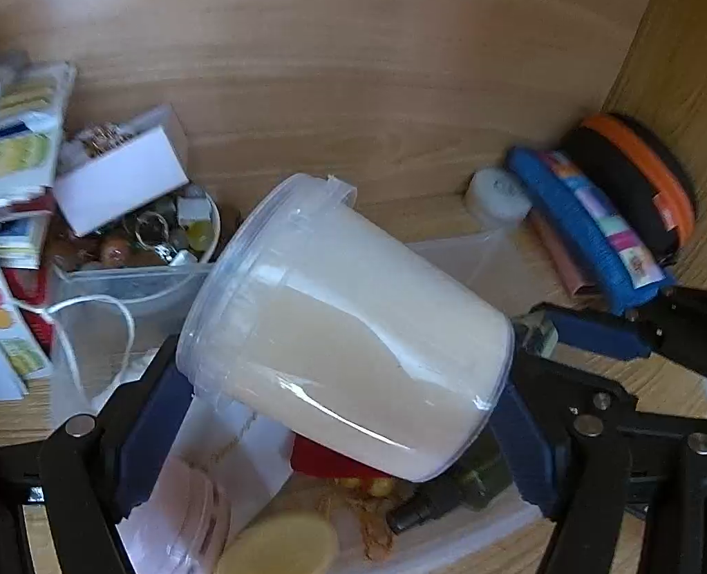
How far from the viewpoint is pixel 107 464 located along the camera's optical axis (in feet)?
0.216

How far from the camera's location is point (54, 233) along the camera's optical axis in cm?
19.4

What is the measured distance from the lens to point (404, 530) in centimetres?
19.6

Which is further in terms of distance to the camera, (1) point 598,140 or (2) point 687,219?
(1) point 598,140

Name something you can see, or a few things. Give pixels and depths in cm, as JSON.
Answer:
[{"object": "white box", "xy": [122, 182], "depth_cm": 18.6}, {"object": "yellow-lidded bottle", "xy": [278, 548], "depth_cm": 10.4}]

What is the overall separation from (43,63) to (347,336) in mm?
241

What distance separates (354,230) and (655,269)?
0.362 m

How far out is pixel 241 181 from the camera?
0.301 metres

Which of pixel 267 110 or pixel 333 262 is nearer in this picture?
pixel 333 262

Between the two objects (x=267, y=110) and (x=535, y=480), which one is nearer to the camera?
(x=535, y=480)

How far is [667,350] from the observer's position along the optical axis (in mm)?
150

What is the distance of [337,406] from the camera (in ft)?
0.283

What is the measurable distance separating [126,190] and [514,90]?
32.4 cm

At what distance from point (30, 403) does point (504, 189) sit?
0.422 meters

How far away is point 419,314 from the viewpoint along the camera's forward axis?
8.9cm

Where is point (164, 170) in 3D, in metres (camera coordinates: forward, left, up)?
(0.191, 0.095, 0.057)

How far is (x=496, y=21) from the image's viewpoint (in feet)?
0.880

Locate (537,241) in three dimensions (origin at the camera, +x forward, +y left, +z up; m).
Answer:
(0.392, -0.183, 0.041)
